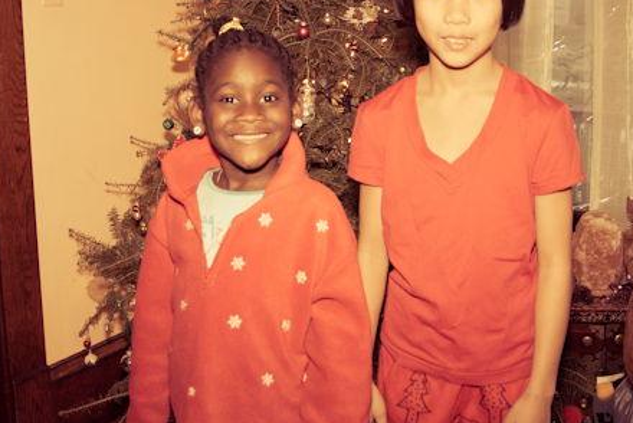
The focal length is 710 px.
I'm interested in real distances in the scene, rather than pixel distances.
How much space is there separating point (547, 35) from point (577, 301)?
937 mm

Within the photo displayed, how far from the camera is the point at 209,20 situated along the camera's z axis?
6.49 ft

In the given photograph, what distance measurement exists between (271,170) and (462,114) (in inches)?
14.3

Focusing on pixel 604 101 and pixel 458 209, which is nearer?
pixel 458 209

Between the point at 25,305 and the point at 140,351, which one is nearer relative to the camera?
the point at 140,351

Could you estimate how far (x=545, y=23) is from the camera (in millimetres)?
2464

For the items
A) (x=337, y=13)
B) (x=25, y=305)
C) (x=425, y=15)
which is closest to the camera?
(x=425, y=15)

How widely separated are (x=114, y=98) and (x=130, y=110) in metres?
0.08

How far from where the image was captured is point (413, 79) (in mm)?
1330

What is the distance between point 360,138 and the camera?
1302mm

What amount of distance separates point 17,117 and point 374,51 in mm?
1076

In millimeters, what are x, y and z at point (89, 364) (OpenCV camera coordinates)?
(-747, 504, 2381)

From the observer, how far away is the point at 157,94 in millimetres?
2573

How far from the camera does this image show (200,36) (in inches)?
78.5

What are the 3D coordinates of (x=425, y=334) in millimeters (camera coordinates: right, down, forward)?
(196, 221, 1284)

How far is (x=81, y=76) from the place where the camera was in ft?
7.53

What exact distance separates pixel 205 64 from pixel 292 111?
0.18m

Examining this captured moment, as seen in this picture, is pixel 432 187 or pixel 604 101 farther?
pixel 604 101

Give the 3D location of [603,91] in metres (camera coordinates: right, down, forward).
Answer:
(1.02, -0.43, 2.49)

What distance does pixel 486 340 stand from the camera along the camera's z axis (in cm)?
125

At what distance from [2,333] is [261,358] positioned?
4.32ft

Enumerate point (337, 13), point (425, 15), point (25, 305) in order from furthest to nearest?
point (25, 305)
point (337, 13)
point (425, 15)

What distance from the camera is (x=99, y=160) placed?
2.42 meters
